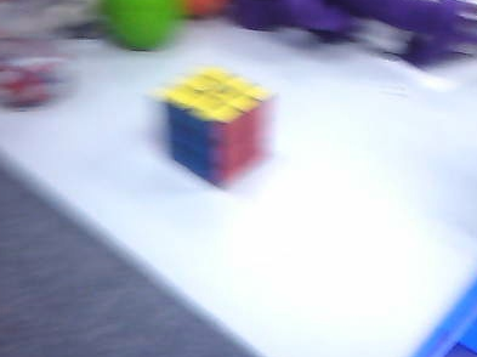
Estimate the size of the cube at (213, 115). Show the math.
Real span ≈ 8.3 cm
Edges: (206, 180), (219, 68)
Span in pixels = √((219 - 206)² + (180 - 68)²) = 113 px
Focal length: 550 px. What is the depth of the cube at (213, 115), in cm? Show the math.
Depth = focal length × real span / span in pixels = 550 × 8.3 / 113 = 40.4 cm
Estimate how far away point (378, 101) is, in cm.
49.6
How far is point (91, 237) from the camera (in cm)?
32.6
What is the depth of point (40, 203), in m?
0.344
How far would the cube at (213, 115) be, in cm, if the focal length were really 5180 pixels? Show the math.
Depth = focal length × real span / span in pixels = 5180 × 8.3 / 113 = 380.5 cm
